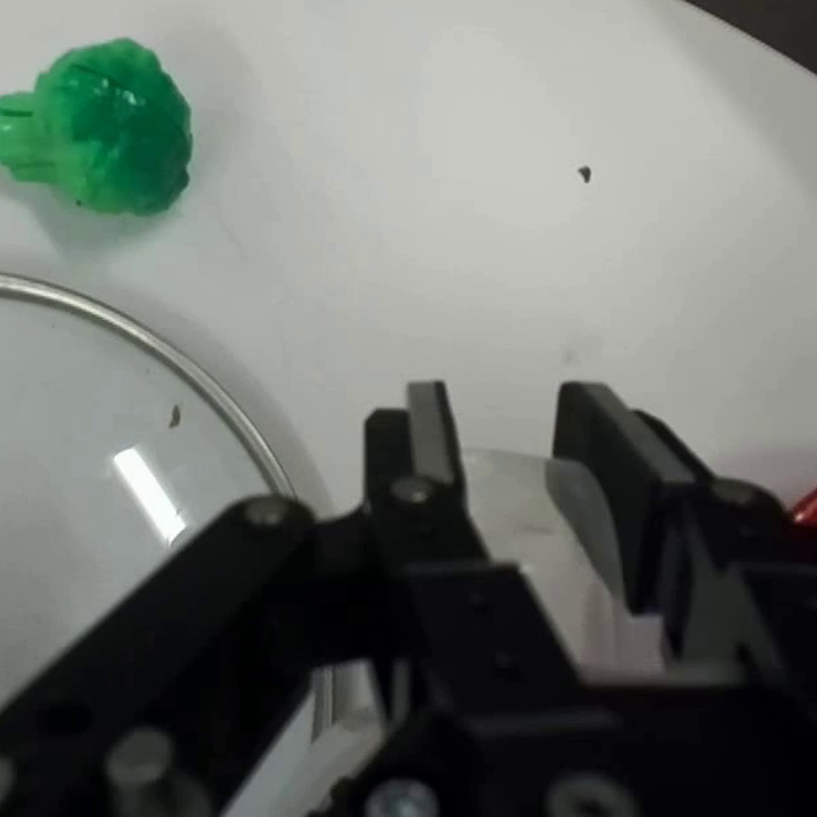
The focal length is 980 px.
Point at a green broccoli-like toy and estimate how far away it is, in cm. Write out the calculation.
Location: (87, 134)
Edge pixels: (49, 68), (148, 215)
Size in pixels = √((148 - 49)² + (215 - 68)²) = 177 px
True size ≈ 5.0 cm
Depth = focal length · true size / size in pixels = 980 · 5.0 / 177 = 27.7 cm
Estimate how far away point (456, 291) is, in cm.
32.3
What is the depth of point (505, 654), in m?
0.09
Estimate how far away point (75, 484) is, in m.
0.30
